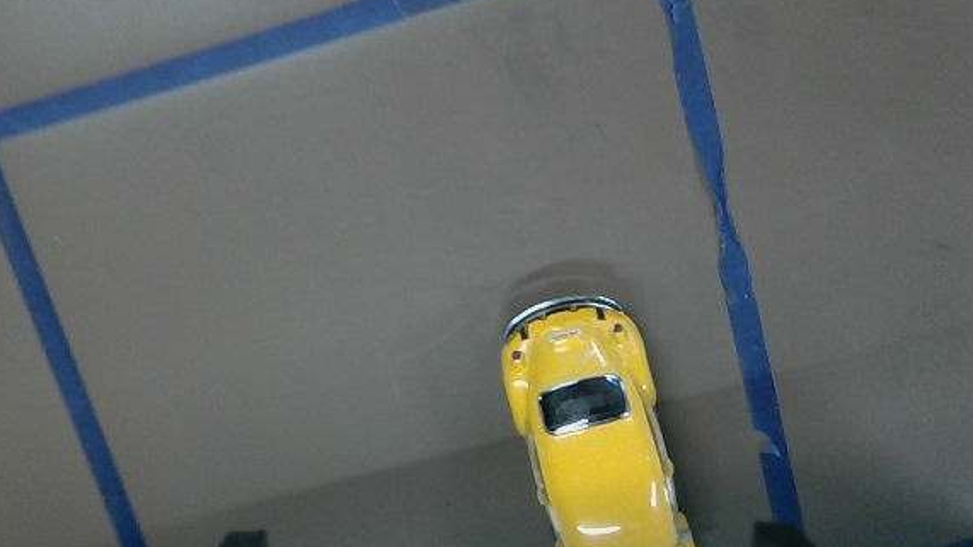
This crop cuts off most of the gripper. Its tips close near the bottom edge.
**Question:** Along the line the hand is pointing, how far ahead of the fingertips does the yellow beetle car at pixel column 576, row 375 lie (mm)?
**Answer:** approximately 94 millimetres

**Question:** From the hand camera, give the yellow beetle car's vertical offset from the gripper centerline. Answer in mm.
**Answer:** 11 millimetres up

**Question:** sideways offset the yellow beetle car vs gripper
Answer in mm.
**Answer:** 29 millimetres to the right

